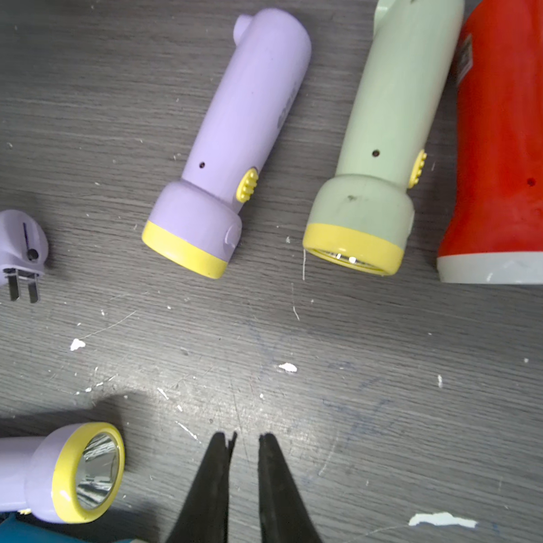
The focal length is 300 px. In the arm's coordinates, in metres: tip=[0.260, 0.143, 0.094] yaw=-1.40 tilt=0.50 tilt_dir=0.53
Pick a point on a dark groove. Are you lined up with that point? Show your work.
Dark groove: at (25, 236)
Spot straight below the gripper: (279, 367)
Error right in the image ≈ -0.145 m
Error up in the image ≈ 0.071 m
Image right, in the arm's axes = (cos(yaw), sin(yaw)) = (cos(-1.40), sin(-1.40)) = (0.170, -0.985)
Image up, in the arm's axes = (-sin(yaw), cos(yaw)) = (0.985, 0.170)
Move = error right * image right + error up * image up = -0.145 * (0.170, -0.985) + 0.071 * (0.985, 0.170) = (0.045, 0.155) m
New position = tip + move = (0.260, 0.143) + (0.045, 0.155) = (0.305, 0.298) m
Length of the move = sqrt(0.045^2 + 0.155^2) = 0.161 m
Lined up (within 0.02 m)? 0.161 >= 0.02, so no
